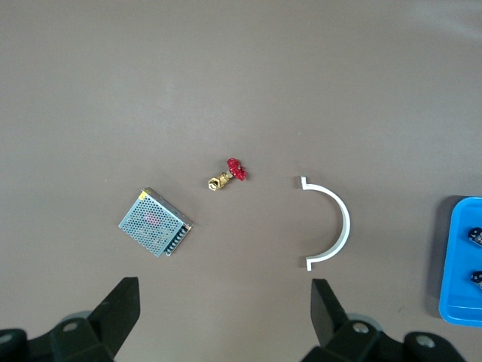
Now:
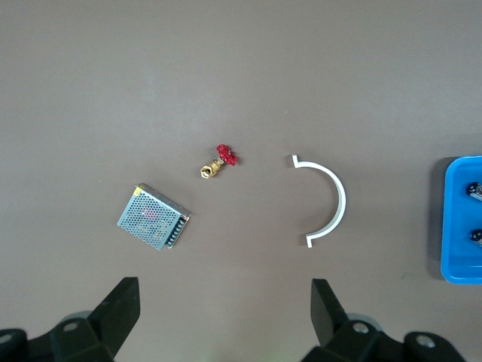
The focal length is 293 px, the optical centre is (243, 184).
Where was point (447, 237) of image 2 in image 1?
[449, 275]
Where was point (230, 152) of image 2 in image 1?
[240, 167]
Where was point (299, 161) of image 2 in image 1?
[307, 183]
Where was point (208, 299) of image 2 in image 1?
[201, 311]
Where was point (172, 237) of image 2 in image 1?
[171, 244]
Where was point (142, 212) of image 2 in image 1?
[145, 216]
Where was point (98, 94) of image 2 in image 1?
[115, 95]
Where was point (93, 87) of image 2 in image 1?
[111, 87]
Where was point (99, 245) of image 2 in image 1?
[98, 245]
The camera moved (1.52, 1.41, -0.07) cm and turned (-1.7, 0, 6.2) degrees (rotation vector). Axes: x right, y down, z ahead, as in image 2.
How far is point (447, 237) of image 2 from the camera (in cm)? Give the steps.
In image 1: (449, 275)
Lens distortion: small
Without the rotation = (449, 275) rotated by (1.7, 0, -6.2) degrees = (456, 243)
Disparity in x = 456 - 447 = 9 px, too small to triangulate
Depth by eye ≈ 58.0 cm
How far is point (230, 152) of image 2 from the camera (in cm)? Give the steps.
In image 1: (240, 167)
Lens distortion: small
Without the rotation = (240, 167) rotated by (1.7, 0, -6.2) degrees = (238, 159)
Disparity in x = 238 - 230 = 8 px, too small to triangulate
Depth by eye ≈ 61.8 cm
